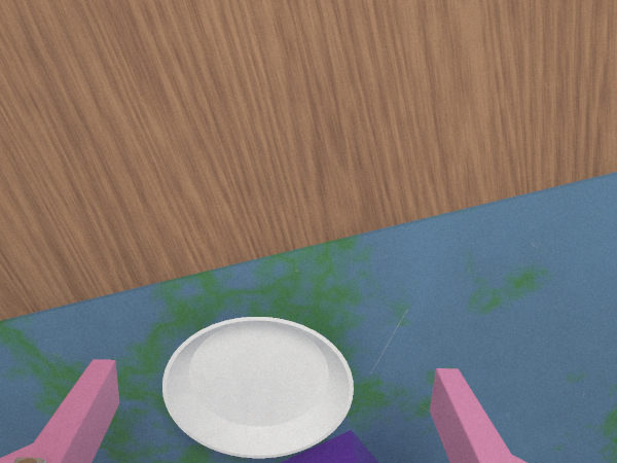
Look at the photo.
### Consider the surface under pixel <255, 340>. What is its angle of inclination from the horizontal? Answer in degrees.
0

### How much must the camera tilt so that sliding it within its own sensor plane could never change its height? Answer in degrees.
28

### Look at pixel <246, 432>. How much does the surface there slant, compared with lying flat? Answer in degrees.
50

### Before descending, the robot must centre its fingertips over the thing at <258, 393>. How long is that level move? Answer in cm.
2.7

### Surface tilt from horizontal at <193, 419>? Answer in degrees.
51

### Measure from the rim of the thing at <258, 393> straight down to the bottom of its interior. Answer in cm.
0.9

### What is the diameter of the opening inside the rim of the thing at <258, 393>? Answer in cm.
6.7

